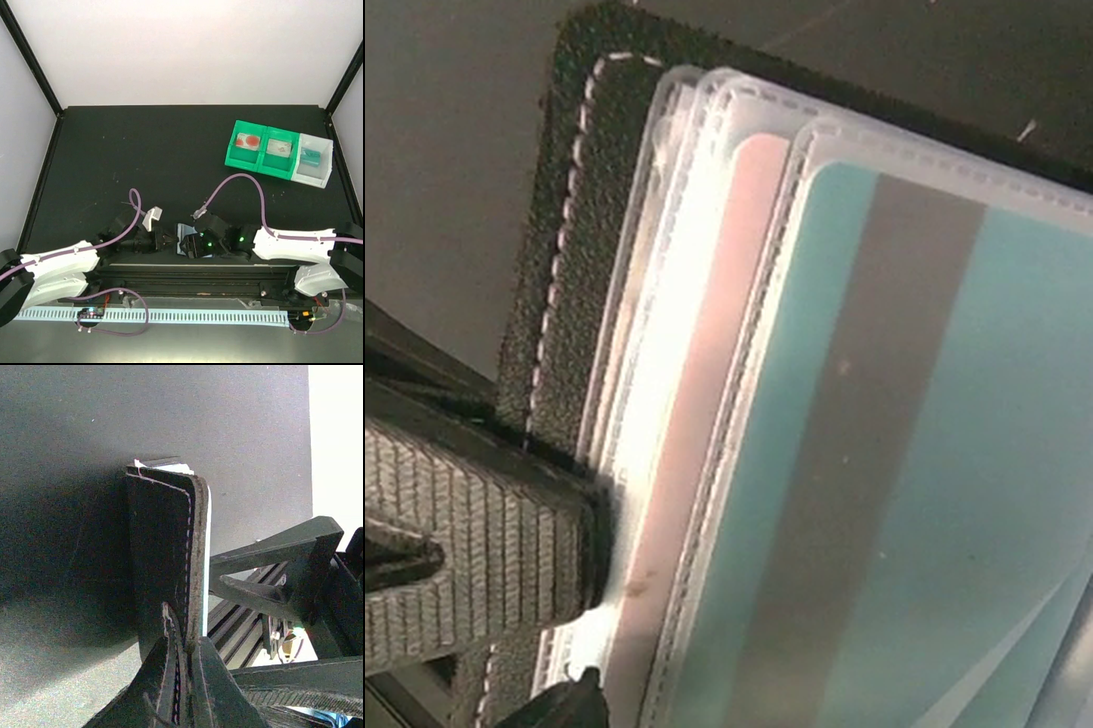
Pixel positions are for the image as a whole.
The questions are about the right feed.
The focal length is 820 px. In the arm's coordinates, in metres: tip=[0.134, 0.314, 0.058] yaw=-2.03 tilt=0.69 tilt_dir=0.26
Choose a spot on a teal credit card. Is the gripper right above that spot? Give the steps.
Teal credit card: at (901, 498)
Spot straight below the gripper: (925, 693)
Error right in the image ≈ 0.003 m
Error up in the image ≈ 0.026 m
Image right, in the arm's axes = (cos(yaw), sin(yaw)) = (cos(-2.03), sin(-2.03)) = (-0.443, -0.896)
Image up, in the arm's axes = (-sin(yaw), cos(yaw)) = (0.896, -0.443)
Move = error right × image right + error up × image up = 0.003 × (-0.443, -0.896) + 0.026 × (0.896, -0.443) = (0.022, -0.014) m
New position = tip + move = (0.134, 0.314) + (0.022, -0.014) = (0.156, 0.300) m
Length of the move = √(0.022² + (-0.014)²) = 0.026 m
Lined up (within 0.02 m)? 0.026 ≥ 0.02, so no
